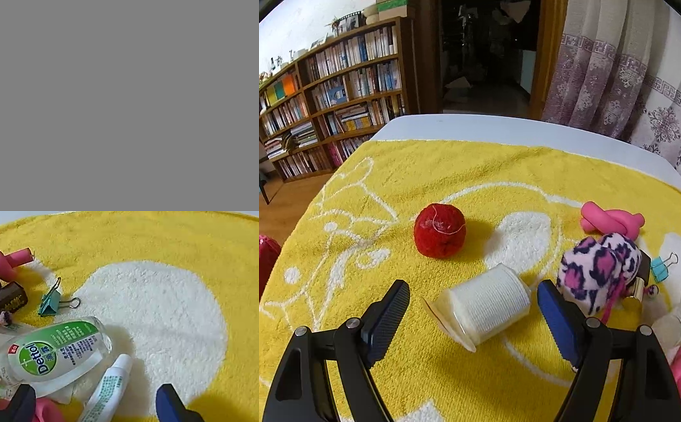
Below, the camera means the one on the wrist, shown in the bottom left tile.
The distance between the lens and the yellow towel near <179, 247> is two hundred fifty-three millimetres.
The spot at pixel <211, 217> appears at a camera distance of three hundred millimetres.
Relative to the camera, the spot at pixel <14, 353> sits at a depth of one hundred twenty-six millimetres.
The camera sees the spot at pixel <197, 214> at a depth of three hundred eight millimetres.
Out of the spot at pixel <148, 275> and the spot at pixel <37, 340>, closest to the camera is the spot at pixel <37, 340>.
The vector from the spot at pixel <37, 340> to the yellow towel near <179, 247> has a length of one hundred eighty-three millimetres.
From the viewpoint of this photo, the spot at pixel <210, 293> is two hundred two millimetres away.
